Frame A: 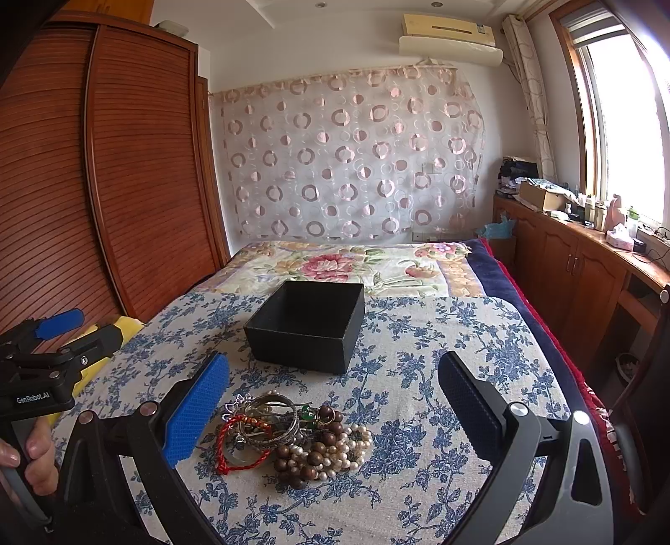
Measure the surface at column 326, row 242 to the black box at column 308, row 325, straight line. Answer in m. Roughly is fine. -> 1.94 metres.
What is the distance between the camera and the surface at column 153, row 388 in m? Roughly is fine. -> 0.27 metres.
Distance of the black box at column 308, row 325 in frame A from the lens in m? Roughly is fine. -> 0.39 metres.
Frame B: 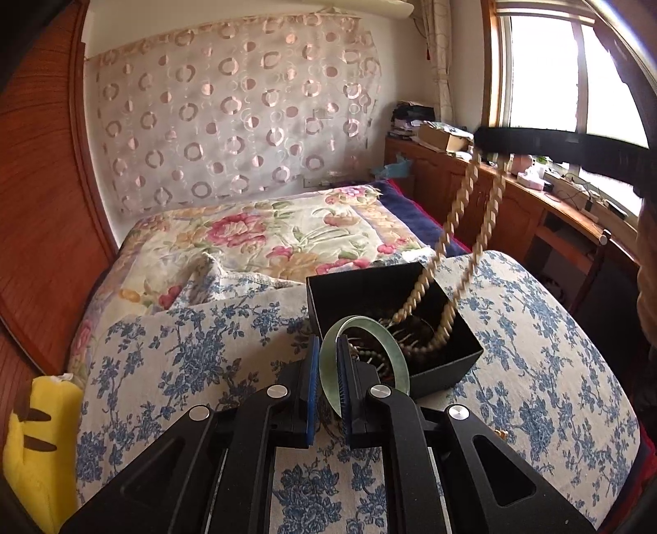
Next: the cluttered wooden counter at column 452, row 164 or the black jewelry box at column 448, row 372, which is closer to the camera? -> The black jewelry box.
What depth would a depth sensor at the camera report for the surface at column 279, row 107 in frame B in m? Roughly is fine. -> 1.55 metres.
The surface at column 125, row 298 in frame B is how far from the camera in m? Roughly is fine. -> 0.60 metres.
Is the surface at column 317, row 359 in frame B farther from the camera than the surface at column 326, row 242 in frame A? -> No.
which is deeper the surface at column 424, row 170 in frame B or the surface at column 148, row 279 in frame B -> The surface at column 424, row 170 in frame B.
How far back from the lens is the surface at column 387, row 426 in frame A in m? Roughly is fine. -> 0.22 metres.
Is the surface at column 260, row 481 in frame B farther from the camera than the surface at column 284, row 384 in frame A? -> No.
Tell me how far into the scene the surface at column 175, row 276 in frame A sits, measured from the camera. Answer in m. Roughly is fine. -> 1.08 metres.
